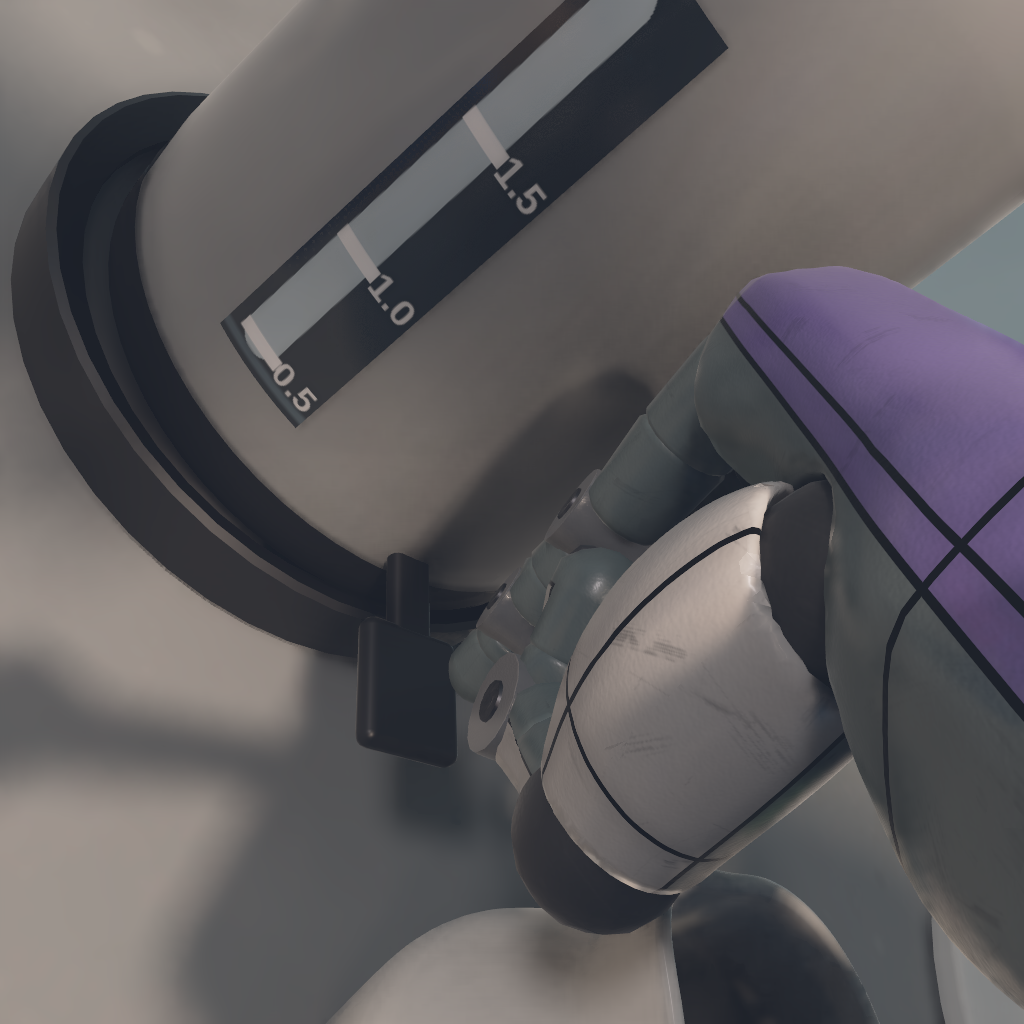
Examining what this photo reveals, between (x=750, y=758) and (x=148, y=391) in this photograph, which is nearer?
(x=750, y=758)

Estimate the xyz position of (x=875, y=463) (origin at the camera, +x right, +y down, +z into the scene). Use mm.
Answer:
(32, -4, 81)

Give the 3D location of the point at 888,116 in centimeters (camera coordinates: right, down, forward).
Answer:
(6.1, -6.4, 15.1)

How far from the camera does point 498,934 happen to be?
16.9cm

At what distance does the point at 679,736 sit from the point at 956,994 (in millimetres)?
381

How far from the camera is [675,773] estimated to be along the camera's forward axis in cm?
9.4

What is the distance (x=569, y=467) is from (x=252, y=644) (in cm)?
9.0

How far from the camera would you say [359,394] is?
0.631ft

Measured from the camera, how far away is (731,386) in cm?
11.7

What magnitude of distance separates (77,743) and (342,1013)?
75mm

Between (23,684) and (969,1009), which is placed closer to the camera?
(23,684)

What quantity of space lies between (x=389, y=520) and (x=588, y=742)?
0.392ft

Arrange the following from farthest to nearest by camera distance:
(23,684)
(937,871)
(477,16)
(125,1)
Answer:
(125,1), (23,684), (477,16), (937,871)

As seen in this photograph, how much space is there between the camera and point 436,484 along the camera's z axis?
0.204 metres

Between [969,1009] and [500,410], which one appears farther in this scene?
[969,1009]

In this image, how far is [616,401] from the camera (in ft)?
0.627

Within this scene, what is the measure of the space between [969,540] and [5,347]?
8.52 inches

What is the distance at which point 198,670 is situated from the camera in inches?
8.44

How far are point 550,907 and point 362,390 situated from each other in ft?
0.375

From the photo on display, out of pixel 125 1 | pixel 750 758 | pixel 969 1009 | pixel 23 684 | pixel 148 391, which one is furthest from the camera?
pixel 969 1009

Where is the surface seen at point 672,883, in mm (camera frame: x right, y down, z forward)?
(18, 41, 103)

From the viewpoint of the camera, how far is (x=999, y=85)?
14.9 centimetres

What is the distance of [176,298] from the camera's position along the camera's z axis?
0.671 feet
